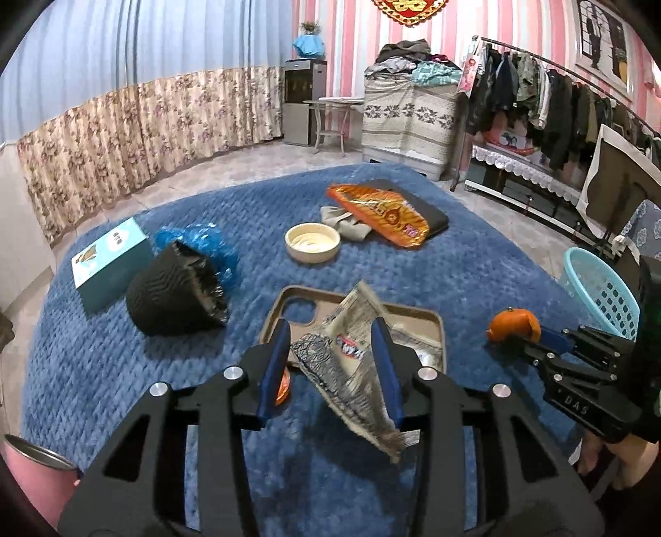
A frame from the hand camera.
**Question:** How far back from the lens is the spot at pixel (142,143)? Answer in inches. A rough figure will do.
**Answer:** ~61 in.

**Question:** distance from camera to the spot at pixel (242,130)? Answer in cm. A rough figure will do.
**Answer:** ~240 cm.

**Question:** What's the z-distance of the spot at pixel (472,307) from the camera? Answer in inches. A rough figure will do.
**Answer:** ~9 in.

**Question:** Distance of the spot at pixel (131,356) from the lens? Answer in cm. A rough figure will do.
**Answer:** ~17 cm.

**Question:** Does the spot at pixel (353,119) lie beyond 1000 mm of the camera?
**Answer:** Yes.

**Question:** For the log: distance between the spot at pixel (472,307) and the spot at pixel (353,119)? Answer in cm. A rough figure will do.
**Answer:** ~258 cm.

